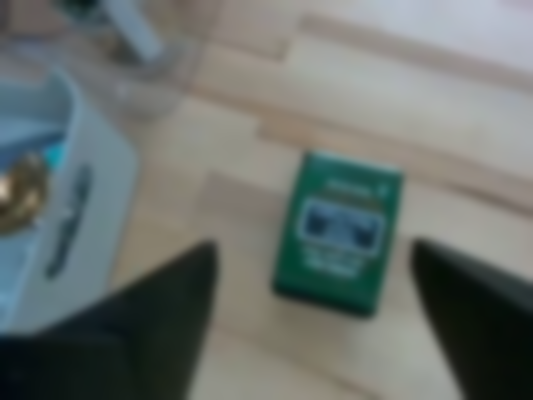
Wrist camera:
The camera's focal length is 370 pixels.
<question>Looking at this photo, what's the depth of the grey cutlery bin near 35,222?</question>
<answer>around 17.0 centimetres</answer>
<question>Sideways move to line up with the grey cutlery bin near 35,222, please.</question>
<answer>left: 13.0 centimetres</answer>
